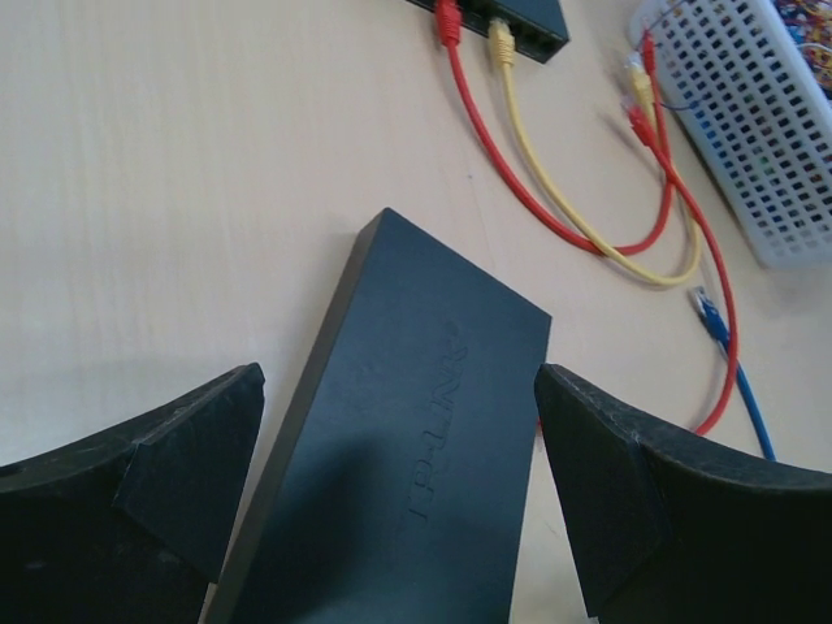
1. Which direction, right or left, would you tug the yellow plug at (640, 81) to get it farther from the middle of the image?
Right.
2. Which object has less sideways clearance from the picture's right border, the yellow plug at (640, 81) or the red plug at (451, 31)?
The yellow plug.
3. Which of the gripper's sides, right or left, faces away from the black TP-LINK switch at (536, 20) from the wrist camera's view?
Left.
